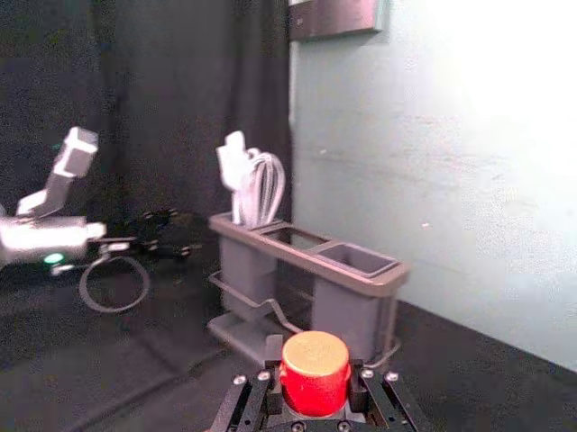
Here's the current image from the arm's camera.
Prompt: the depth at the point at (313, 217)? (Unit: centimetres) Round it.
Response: 107 cm

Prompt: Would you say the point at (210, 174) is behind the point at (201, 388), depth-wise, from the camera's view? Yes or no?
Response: yes

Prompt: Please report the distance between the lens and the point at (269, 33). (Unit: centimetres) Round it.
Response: 92 cm

